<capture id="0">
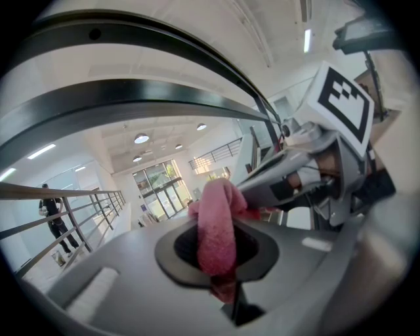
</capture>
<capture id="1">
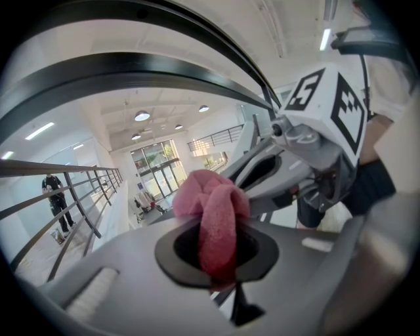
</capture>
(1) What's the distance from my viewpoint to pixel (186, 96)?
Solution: about 4.20 m
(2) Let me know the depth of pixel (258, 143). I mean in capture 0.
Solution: about 4.77 m
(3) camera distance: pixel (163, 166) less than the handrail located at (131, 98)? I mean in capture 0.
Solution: no
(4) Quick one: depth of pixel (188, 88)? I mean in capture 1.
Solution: about 0.13 m
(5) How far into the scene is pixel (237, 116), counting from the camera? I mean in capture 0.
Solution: about 0.25 m
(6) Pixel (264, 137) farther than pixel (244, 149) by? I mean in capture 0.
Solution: about 1.13 m
